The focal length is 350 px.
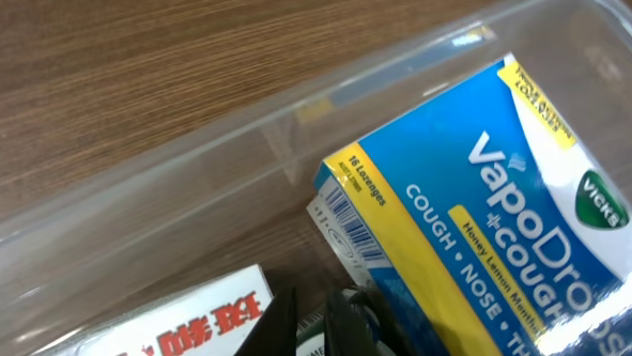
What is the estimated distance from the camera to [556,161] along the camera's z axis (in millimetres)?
105

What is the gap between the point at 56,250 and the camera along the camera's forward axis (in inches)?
5.81

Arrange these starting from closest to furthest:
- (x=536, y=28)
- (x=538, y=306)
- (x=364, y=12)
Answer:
(x=538, y=306), (x=364, y=12), (x=536, y=28)

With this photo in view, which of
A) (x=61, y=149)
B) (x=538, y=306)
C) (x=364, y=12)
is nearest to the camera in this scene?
(x=538, y=306)

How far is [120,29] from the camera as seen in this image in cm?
18.5

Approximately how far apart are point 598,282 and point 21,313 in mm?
206

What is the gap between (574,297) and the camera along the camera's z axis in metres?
0.096

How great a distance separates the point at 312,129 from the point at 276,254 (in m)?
0.068

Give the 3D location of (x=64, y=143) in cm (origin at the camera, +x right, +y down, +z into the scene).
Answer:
(-11.9, -1.6, 16.2)

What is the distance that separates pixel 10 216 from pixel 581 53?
0.342 m

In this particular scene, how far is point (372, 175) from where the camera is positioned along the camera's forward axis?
0.320ft

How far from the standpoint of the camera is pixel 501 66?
11.3cm

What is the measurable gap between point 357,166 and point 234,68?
121 mm

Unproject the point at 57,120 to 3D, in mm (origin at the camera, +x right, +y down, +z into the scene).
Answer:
(-124, -28, 165)

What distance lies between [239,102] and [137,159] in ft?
0.189

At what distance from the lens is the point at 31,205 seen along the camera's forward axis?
5.96 inches

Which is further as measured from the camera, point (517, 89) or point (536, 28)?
point (536, 28)

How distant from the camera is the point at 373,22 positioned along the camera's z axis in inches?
8.45

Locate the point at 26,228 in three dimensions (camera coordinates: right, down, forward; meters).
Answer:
(-0.126, 0.022, 0.149)

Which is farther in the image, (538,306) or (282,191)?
(282,191)

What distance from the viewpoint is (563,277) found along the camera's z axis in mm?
97

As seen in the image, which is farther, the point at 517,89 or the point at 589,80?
the point at 589,80

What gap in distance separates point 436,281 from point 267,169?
0.343ft
